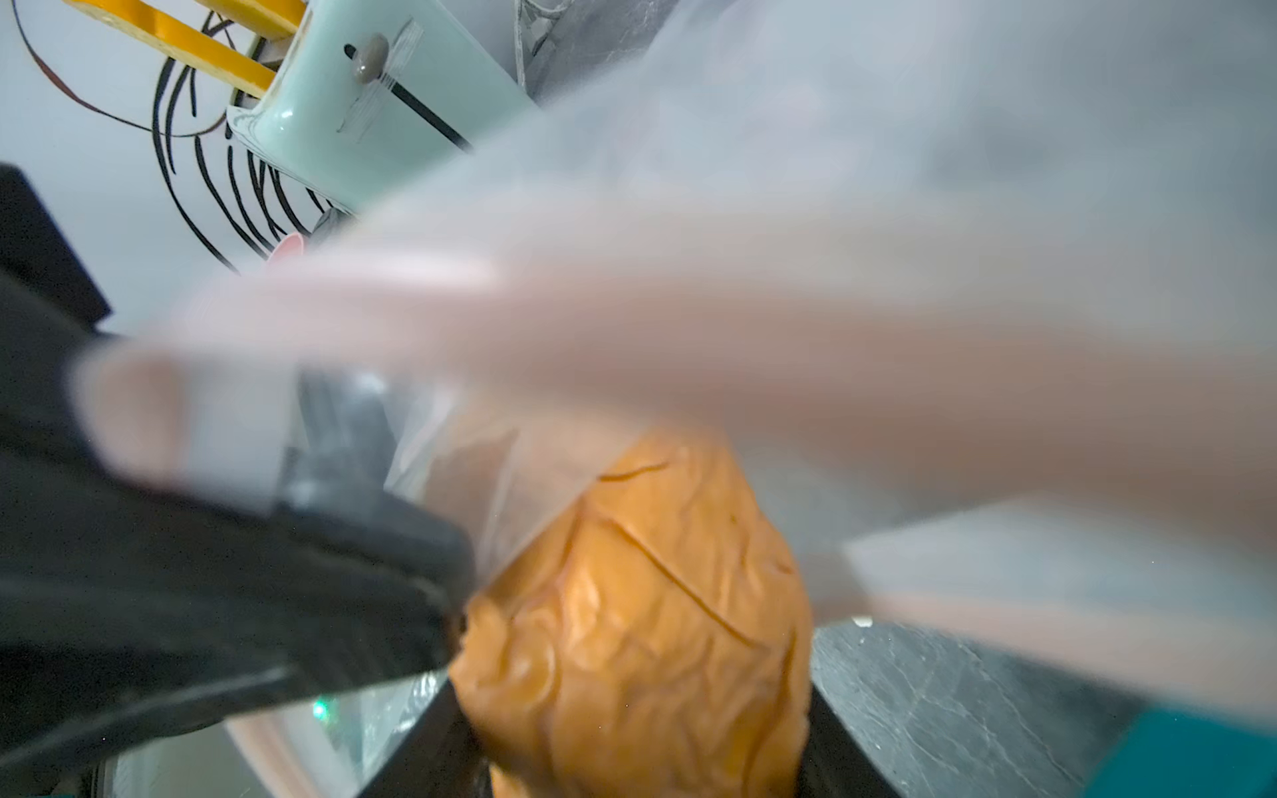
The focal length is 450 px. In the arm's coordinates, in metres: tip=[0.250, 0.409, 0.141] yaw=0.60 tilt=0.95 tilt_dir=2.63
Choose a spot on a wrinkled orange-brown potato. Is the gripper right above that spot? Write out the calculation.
Wrinkled orange-brown potato: at (632, 677)
Going straight down, the gripper lands at: (629, 651)
Offset right in the image ≈ 0.023 m
Offset up in the image ≈ 0.003 m
Image right, in the arm's axes = (cos(yaw), sin(yaw)) = (cos(0.60), sin(0.60)) = (0.825, 0.565)
Image up, in the arm's axes = (-sin(yaw), cos(yaw)) = (-0.565, 0.825)
Move = offset right · image right + offset up · image up = 0.023 · (0.825, 0.565) + 0.003 · (-0.565, 0.825) = (0.017, 0.015) m
New position = tip + move = (0.250, 0.409) + (0.017, 0.015) = (0.267, 0.424) m
Length of the move = √(0.017² + 0.015²) = 0.023 m
Lined up (within 0.02 m)? 0.023 ≥ 0.02, so no
